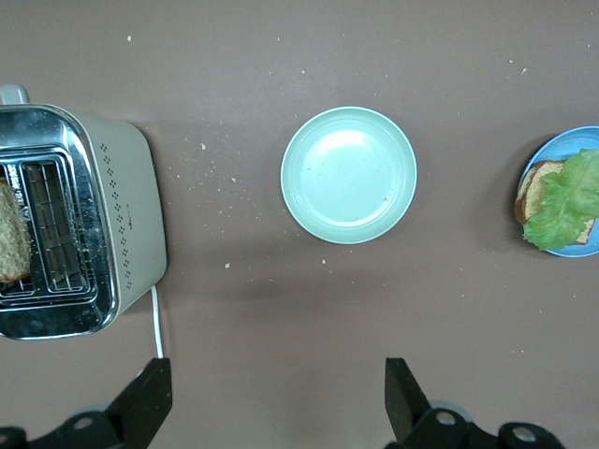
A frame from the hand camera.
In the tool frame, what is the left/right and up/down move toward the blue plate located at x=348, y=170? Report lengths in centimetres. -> Right by 7.9 cm, up by 11.5 cm
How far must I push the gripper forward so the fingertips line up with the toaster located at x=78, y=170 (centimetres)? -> About 20.5 cm
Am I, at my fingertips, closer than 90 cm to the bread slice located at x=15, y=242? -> Yes
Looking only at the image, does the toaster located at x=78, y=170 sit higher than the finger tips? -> Yes
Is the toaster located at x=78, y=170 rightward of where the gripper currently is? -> No
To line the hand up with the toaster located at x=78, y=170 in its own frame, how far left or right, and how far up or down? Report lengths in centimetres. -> Left by 21.4 cm, up by 10.3 cm
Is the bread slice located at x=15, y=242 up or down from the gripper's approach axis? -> Up
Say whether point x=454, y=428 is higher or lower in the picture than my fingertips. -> Lower
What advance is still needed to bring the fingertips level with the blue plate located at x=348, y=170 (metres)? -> About 0.390 m
